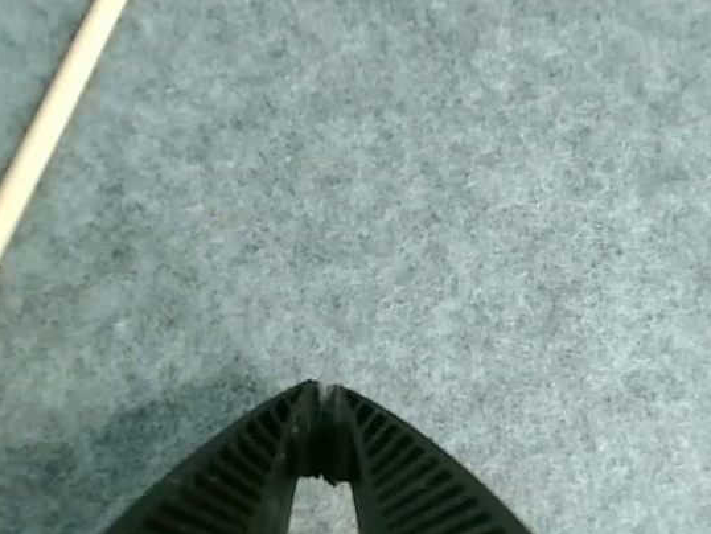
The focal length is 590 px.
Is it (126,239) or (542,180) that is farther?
(542,180)

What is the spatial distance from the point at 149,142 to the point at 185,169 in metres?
0.010

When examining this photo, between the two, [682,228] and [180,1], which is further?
[682,228]

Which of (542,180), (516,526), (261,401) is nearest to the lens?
(516,526)

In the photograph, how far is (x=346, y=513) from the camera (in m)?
0.133

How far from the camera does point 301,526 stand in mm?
131

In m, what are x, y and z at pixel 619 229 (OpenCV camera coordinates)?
(0.074, -0.011, 0.166)

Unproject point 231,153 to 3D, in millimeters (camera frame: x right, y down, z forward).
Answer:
(-30, -27, 145)

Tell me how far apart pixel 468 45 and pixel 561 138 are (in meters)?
0.036

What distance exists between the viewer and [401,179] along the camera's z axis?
154 millimetres

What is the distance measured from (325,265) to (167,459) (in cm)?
5.6

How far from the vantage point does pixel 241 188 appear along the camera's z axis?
0.144m

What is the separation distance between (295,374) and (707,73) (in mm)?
156

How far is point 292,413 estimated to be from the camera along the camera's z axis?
0.111m

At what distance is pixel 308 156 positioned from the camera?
0.150 metres

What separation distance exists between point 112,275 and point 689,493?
0.154 metres

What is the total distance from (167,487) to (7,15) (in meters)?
0.116

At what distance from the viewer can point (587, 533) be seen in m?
0.146

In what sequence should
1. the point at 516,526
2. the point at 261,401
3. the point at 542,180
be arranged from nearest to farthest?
the point at 516,526 → the point at 261,401 → the point at 542,180

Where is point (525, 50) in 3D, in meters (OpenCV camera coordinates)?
(0.048, -0.061, 0.171)

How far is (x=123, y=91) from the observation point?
0.142 metres

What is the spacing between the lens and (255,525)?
0.085 m
